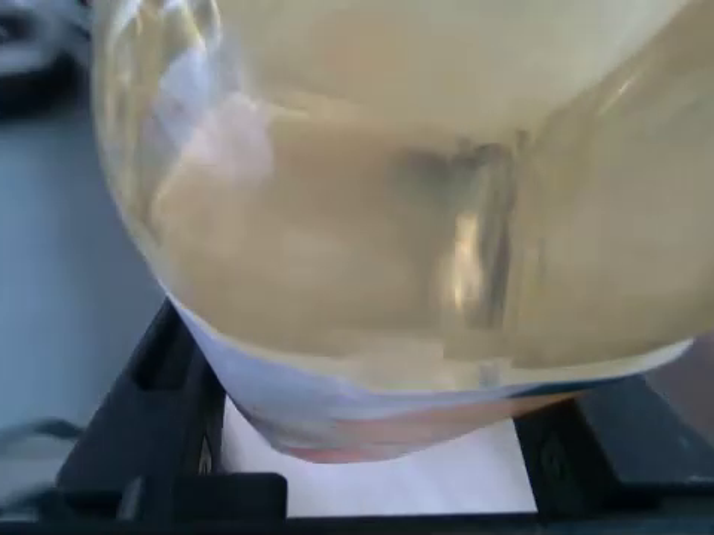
Question: From this vantage point, how far off is point (490,479)?
Answer: around 15.5 inches

Question: What depth would a depth sensor at the camera report for point (363,491)?
Answer: around 14.7 inches

Question: I need the actual distance from point (470,459) to point (490,479), not the on-screen one.
Answer: around 0.8 inches

Question: Q: distance between point (387,480) and point (345,501)?
Answer: around 1.5 inches

Question: depth from camera for point (345,501)
Answer: around 14.5 inches

